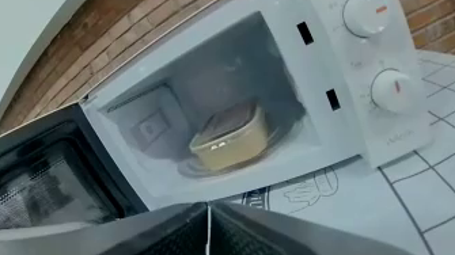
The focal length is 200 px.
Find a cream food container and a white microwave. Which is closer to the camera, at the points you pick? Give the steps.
Cream food container: at (227, 134), depth: about 27.4 cm
White microwave: at (353, 54), depth: about 16.0 cm
Comparison: 16.0 < 27.4
Closer to the camera: white microwave
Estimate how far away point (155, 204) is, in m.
0.33
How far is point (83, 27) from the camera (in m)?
0.80
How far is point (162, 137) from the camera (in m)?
0.48
